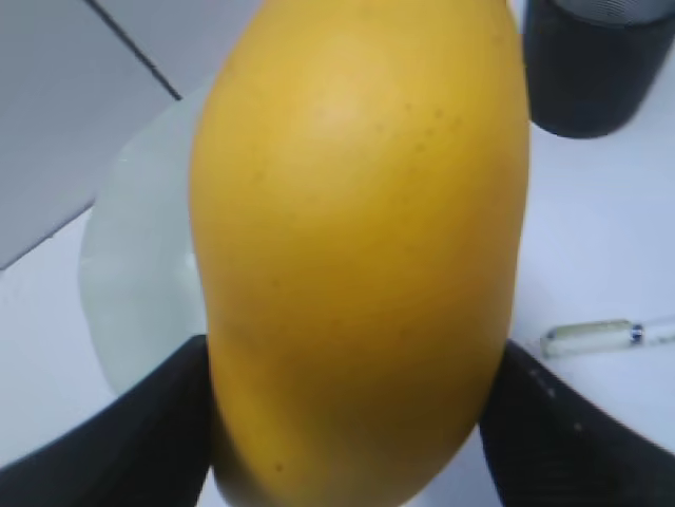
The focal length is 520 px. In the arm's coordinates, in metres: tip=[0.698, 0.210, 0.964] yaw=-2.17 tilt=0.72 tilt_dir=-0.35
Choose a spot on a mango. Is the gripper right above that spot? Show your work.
Mango: at (359, 233)
Going straight down, the gripper lands at: (349, 386)
Gap right in the image ≈ 0.013 m
Gap up in the image ≈ 0.017 m
Image right, in the arm's axes = (cos(yaw), sin(yaw)) = (cos(-2.17), sin(-2.17)) = (-0.564, -0.826)
Image up, in the arm's axes = (-sin(yaw), cos(yaw)) = (0.826, -0.564)
Move = gap right * image right + gap up * image up = 0.013 * (-0.564, -0.826) + 0.017 * (0.826, -0.564) = (0.007, -0.020) m
New position = tip + move = (0.698, 0.210) + (0.007, -0.020) = (0.705, 0.190) m
Length of the move = sqrt(0.007^2 + (-0.020)^2) = 0.021 m
Lined up (within 0.02 m)? 0.021 >= 0.02, so no
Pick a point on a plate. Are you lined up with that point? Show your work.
Plate: at (138, 275)
Going straight down, the gripper lands at: (349, 386)
Gap right in the image ≈ -0.163 m
Gap up in the image ≈ 0.073 m
Image right, in the arm's axes = (cos(yaw), sin(yaw)) = (cos(-2.17), sin(-2.17)) = (-0.564, -0.826)
Image up, in the arm's axes = (-sin(yaw), cos(yaw)) = (0.826, -0.564)
Move = gap right * image right + gap up * image up = -0.163 * (-0.564, -0.826) + 0.073 * (0.826, -0.564) = (0.152, 0.093) m
New position = tip + move = (0.698, 0.210) + (0.152, 0.093) = (0.850, 0.303) m
Length of the move = sqrt(0.152^2 + 0.093^2) = 0.178 m
Lined up (within 0.02 m)? 0.178 >= 0.02, so no
